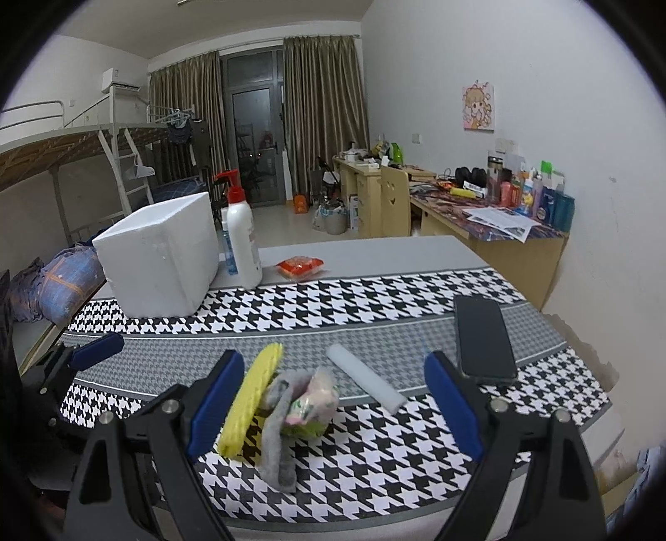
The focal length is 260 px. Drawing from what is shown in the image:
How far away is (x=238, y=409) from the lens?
0.595 feet

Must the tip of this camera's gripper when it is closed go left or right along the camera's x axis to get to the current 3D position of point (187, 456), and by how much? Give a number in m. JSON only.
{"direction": "left", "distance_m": 0.044}

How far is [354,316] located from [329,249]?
22.7 centimetres

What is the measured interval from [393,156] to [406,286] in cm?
238.9

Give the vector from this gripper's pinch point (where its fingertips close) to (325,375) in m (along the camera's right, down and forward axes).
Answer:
(-0.007, 0.030, 0.048)

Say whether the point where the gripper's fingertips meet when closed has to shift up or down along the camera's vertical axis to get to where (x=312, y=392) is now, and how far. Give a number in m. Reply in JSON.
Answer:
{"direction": "down", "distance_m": 0.038}

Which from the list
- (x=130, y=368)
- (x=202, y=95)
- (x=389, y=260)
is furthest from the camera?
(x=202, y=95)

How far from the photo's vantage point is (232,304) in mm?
389

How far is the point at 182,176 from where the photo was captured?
3166 mm

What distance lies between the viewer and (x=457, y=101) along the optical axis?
1.199 meters

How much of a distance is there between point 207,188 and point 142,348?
3.723m

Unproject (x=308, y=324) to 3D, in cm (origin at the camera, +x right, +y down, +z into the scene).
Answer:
(-3.3, 5.5, 34.2)

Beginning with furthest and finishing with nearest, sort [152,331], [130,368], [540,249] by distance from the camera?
[540,249] → [152,331] → [130,368]

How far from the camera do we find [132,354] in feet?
0.924

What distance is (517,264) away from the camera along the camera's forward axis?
69.7 cm

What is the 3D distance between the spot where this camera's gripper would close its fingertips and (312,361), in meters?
0.166

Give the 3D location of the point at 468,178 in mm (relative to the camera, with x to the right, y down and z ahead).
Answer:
(679, -526, 1072)

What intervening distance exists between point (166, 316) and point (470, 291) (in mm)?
510

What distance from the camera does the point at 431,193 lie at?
102.0 cm

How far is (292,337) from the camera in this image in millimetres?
321

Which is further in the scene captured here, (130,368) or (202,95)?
(202,95)

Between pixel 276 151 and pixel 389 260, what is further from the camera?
pixel 276 151

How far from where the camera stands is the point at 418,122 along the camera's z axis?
70.43 inches

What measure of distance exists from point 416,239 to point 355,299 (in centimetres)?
28.1

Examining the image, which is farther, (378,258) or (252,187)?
(252,187)

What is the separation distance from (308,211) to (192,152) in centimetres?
184.3

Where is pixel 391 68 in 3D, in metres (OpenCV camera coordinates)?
(0.619, -2.316, 1.958)
